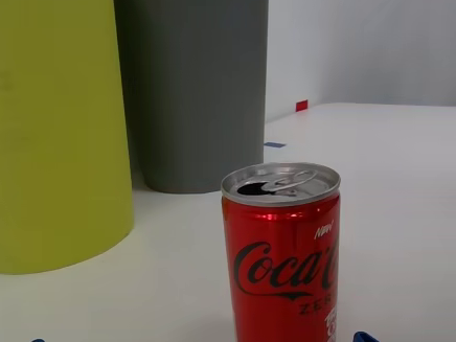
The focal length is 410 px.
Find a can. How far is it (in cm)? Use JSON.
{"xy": [281, 281], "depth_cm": 17.5}
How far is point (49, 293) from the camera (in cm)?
31.7
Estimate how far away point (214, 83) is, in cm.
42.3
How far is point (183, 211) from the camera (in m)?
0.438
